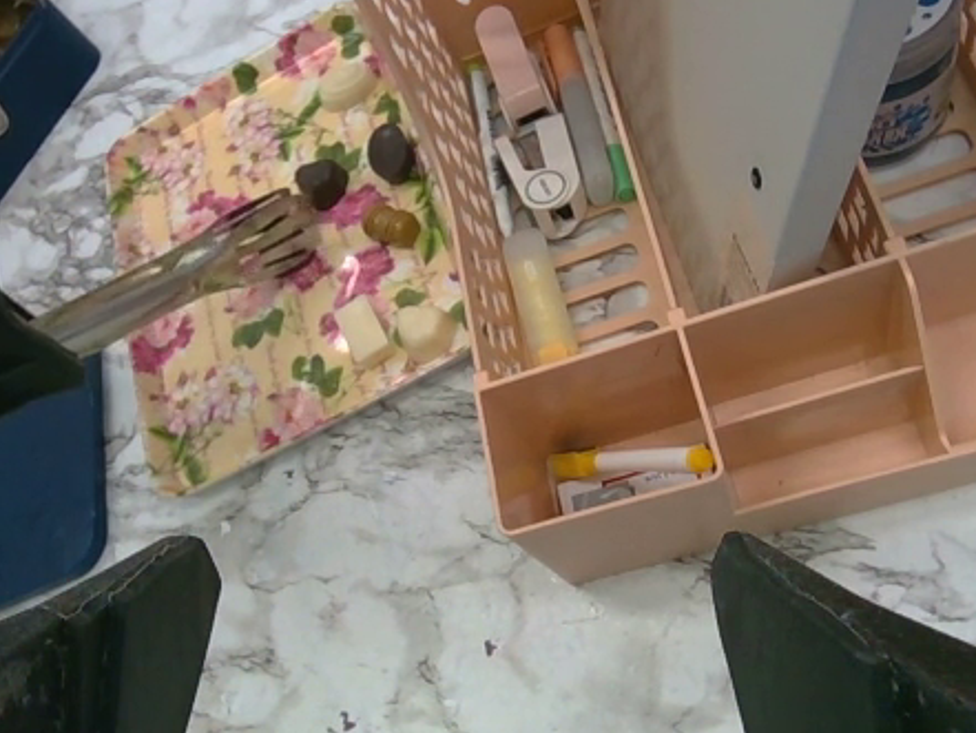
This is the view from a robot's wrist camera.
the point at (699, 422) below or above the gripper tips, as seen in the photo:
above
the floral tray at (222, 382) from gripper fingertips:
39.4 centimeters
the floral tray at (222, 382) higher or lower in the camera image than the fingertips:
higher
